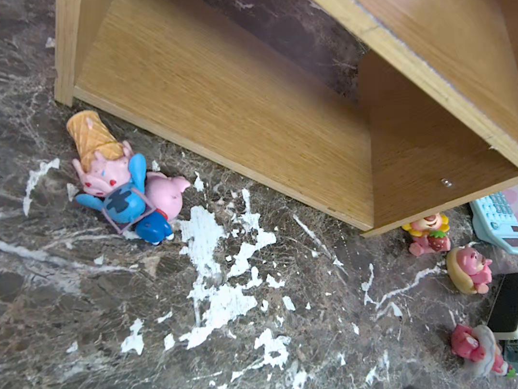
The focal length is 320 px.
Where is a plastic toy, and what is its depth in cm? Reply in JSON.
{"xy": [468, 265], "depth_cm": 42.9}
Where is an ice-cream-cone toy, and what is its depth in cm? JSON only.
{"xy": [92, 137], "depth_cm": 21.4}
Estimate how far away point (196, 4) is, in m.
0.309
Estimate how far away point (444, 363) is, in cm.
38.7
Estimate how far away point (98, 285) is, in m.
0.218
